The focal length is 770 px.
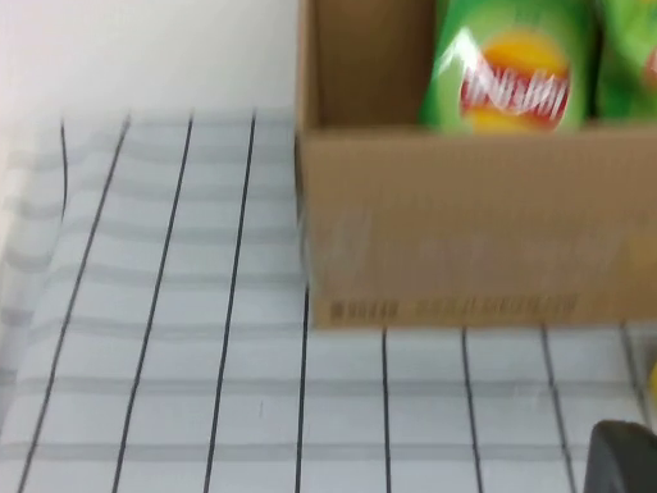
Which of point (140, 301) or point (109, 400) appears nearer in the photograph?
point (109, 400)

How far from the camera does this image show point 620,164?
377 mm

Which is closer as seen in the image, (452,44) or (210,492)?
(210,492)

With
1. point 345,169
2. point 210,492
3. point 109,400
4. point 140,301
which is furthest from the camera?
point 140,301

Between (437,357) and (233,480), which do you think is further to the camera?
(437,357)

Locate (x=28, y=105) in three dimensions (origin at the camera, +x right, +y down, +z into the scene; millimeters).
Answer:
(-238, -112, 631)

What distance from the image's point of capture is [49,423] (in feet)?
1.485

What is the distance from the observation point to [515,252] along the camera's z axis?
0.427m

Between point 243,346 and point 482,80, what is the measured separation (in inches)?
8.80

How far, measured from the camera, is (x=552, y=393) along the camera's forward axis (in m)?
0.455

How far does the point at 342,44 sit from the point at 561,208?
0.820ft

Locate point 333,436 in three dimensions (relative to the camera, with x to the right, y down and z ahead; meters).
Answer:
(0.003, 0.109, 0.440)

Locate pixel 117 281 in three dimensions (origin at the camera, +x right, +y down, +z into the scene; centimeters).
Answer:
(-14.2, 2.4, 52.6)

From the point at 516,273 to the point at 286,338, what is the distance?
14.9cm

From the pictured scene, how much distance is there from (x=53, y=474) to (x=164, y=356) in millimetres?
93

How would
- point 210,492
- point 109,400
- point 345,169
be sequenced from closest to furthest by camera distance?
point 345,169 → point 210,492 → point 109,400

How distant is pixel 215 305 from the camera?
508 millimetres

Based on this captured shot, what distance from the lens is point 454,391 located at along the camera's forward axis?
45.8 centimetres

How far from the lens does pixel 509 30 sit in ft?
1.592

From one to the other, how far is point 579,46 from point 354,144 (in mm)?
205

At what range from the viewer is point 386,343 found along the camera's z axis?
48.3 centimetres

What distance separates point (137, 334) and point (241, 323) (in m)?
0.066

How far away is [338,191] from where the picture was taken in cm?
38.8
